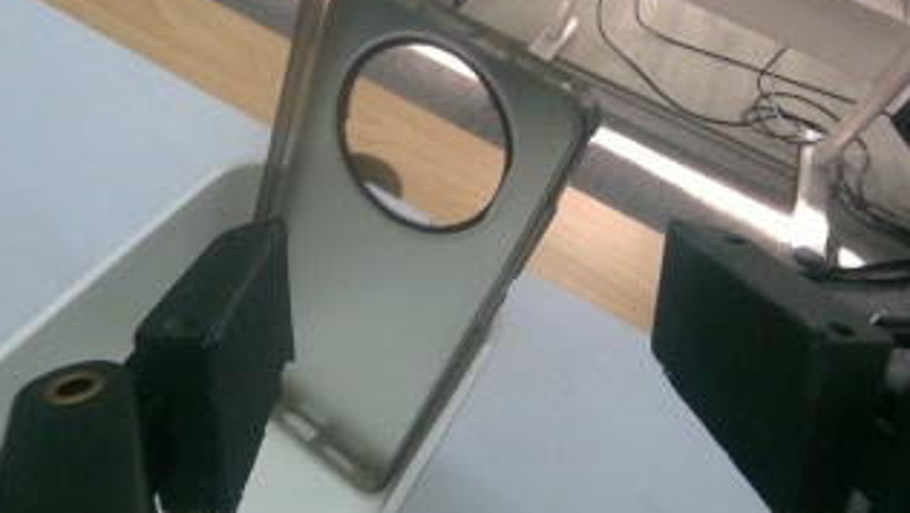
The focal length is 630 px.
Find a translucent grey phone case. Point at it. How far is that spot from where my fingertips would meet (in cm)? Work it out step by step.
Where the fingertips would meet: pixel (465, 269), depth ≈ 11.2 cm
Translucent grey phone case: pixel (398, 283), depth ≈ 18.5 cm
Forward = object depth − fingertip depth = 18.5 − 11.2 = 7.3 cm
Right of the fingertips ≈ -1.4 cm
Down from the fingertips ≈ 0.9 cm
Distance = √(forward² + right² + down²) = √(7.3² + (-1.4)² + 0.9²) = 7.5 cm
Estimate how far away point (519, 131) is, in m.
0.143
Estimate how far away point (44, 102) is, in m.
0.324
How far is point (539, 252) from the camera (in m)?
0.356
